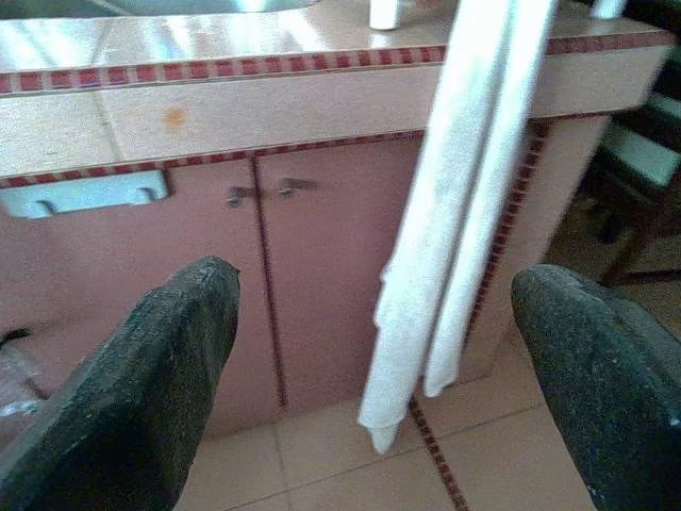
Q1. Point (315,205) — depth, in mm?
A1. 541 mm.

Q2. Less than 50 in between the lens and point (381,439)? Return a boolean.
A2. True

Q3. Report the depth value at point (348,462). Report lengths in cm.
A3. 83.4 cm.

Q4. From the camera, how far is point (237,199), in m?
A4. 0.497 m.

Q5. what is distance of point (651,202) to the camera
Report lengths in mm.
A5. 836 mm.

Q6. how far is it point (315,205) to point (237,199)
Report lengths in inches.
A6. 3.9 in.

